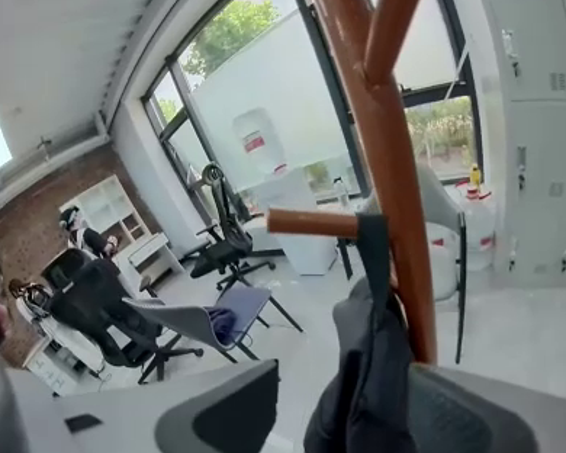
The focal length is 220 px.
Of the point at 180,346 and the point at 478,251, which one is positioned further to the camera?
the point at 180,346

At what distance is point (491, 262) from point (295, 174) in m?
1.440

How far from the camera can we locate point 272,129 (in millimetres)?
1490

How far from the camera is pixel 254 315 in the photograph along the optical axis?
1039 mm

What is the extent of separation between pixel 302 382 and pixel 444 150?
1849mm

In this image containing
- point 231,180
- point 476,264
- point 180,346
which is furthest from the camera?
point 231,180

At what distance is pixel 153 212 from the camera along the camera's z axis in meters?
3.687

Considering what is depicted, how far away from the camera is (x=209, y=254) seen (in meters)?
1.881

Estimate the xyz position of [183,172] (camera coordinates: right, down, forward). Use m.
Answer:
(-1.435, -0.783, 3.171)

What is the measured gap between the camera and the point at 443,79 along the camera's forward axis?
3.494 feet

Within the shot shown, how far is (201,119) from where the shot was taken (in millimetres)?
2465

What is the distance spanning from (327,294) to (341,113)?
1388 millimetres

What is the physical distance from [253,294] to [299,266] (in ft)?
2.636

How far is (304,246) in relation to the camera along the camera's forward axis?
5.762 ft

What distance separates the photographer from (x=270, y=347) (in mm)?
1417

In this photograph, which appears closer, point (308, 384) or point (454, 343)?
point (454, 343)

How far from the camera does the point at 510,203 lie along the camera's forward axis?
624 millimetres

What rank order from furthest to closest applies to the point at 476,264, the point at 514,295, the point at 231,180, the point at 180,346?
the point at 231,180 → the point at 180,346 → the point at 476,264 → the point at 514,295

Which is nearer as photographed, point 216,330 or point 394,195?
point 394,195

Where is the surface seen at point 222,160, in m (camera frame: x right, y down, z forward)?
(-0.718, -0.773, 2.625)

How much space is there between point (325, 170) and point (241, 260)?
148.1 centimetres

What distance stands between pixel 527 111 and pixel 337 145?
1.399 m

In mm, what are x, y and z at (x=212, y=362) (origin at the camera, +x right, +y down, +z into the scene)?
(-587, 1007, 1517)
